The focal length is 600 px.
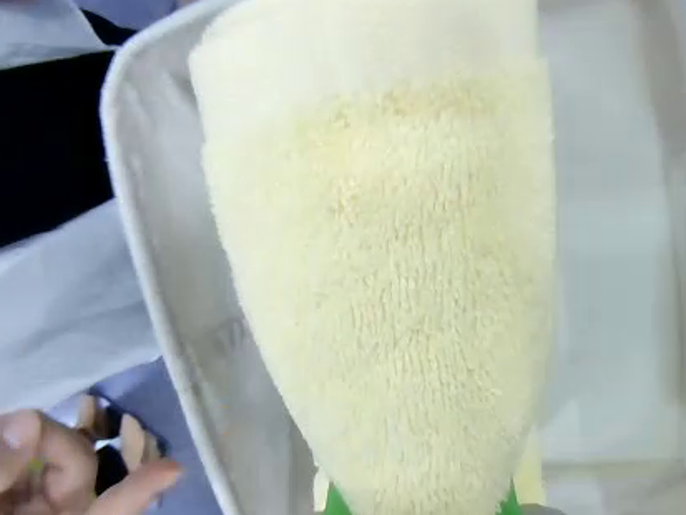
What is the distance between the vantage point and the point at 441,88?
99 millimetres

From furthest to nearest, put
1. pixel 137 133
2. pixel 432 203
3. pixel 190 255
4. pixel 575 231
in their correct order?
pixel 575 231 → pixel 190 255 → pixel 137 133 → pixel 432 203

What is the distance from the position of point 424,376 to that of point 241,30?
0.234 ft

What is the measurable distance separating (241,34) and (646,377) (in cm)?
28.6

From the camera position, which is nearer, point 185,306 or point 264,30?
point 264,30

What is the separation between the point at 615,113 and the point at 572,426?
17.8 centimetres

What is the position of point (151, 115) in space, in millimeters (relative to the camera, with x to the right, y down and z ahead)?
(-83, -61, 247)

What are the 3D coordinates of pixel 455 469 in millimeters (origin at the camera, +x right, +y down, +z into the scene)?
(21, 40, 108)

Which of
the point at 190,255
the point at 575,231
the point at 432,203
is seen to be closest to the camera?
the point at 432,203

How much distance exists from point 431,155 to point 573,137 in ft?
0.70

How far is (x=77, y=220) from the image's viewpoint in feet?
1.49

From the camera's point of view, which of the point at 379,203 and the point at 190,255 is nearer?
the point at 379,203

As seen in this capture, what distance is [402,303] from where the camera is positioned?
0.339 feet

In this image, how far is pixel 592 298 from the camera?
299 millimetres

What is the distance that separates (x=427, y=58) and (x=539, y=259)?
1.69 inches

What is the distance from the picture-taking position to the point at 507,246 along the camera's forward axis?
0.345 ft

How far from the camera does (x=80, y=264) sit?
46.1cm

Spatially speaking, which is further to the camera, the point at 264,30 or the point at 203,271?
the point at 203,271

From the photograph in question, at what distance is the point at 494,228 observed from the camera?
103 mm

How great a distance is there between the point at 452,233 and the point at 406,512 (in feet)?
0.18

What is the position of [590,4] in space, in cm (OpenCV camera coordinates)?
(11.7, -12.7, 26.1)

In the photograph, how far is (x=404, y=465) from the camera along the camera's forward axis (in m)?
0.11

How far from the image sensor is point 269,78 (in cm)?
10.4
